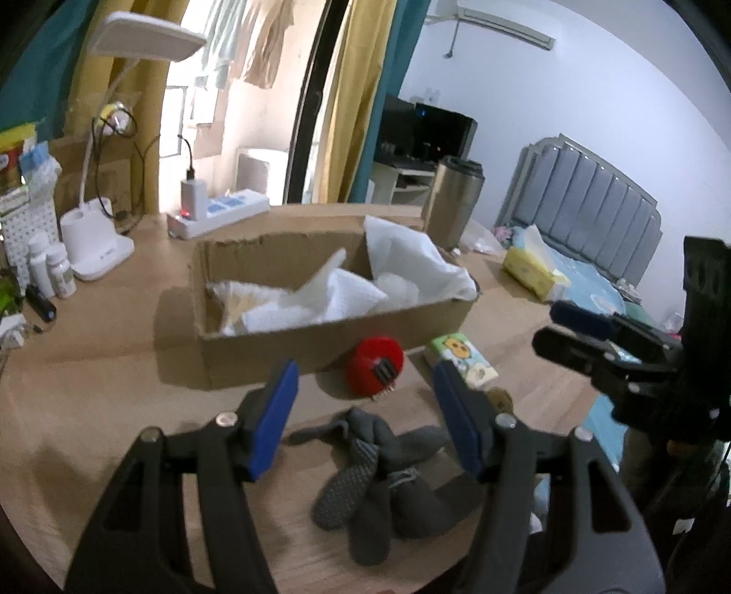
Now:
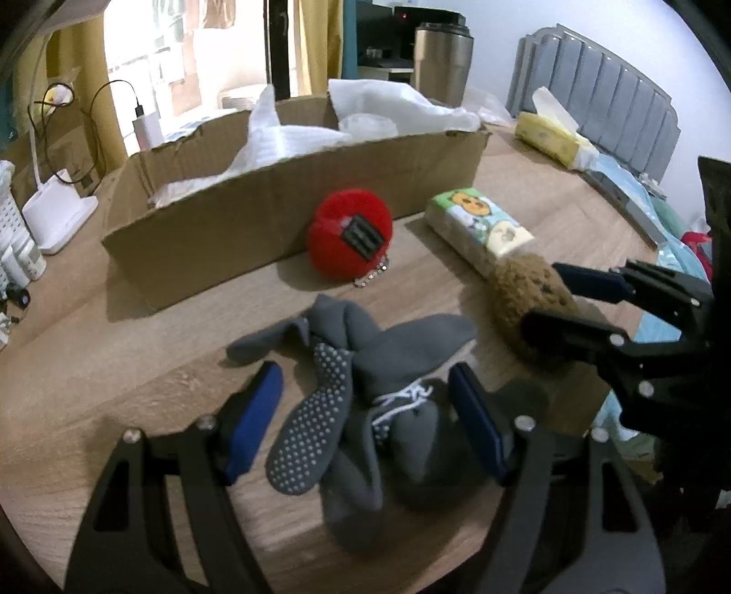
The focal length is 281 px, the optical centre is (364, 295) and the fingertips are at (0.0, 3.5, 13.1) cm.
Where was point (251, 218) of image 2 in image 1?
[315, 348]
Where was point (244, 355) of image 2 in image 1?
[298, 439]
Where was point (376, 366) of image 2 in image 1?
[391, 455]
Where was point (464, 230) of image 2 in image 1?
[450, 368]
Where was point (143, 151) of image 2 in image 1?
[209, 242]
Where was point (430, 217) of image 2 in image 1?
[427, 354]
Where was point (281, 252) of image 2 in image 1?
[320, 367]
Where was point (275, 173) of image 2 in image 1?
[340, 325]
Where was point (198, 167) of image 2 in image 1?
[255, 272]
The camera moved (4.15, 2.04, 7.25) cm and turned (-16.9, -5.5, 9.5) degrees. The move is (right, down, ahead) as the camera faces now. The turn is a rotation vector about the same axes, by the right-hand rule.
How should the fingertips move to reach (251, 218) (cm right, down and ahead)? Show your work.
Same point in image 1: (315, 348)
Lens distortion: too large to triangulate
Depth by eye ≈ 12.8 cm
Right of the camera ≈ -5.6 cm
Down from the camera ≈ -3.8 cm
From the fingertips = (right, down, depth) - fingertips = (-5.6, -3.8, 12.8) - (0.0, 3.5, 13.1) = (-5.6, -7.3, -0.3) cm
Would the fingertips close on that exact spot? no
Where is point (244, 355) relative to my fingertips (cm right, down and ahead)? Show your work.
Same point in image 1: (298, 439)
Lens distortion: large, but it has little effect on this depth
Without the rotation = (298, 439) rotated by (16.9, 5.5, -9.5) degrees = (346, 350)
Parallax in x = 346 - 244 = 102 px
Pixels from centre = 346 - 364 = -18 px
Depth = (focal length × move right - pixels from centre × move ahead) / parallax = (281 × 4.15 - (-18) × 7.25) / 102 = (1166.15 - (-130.5)) / 102 = 1296.65 / 102 = 12.7 cm
Right of the camera ≈ -5.9 cm
Down from the camera ≈ 3.0 cm
From the fingertips = (right, down, depth) - fingertips = (-5.9, 3.0, 12.7) - (0.0, 3.5, 13.1) = (-5.9, -0.5, -0.4) cm
Would the fingertips close on that exact spot? no
